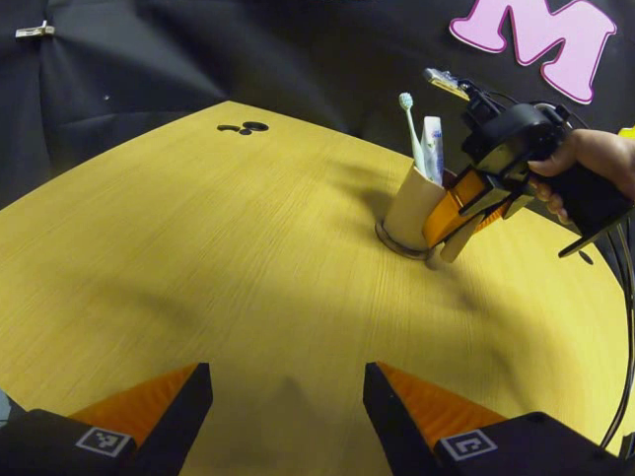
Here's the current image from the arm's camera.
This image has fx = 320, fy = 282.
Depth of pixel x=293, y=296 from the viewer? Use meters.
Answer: 0.277 meters.
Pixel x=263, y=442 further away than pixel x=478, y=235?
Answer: No.
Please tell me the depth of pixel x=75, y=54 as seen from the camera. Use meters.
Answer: 0.422 meters.
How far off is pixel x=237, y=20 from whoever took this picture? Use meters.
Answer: 0.504 meters.
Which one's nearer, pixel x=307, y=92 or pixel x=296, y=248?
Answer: Pixel x=296, y=248.
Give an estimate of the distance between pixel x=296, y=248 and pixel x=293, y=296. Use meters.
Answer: 0.071 meters.
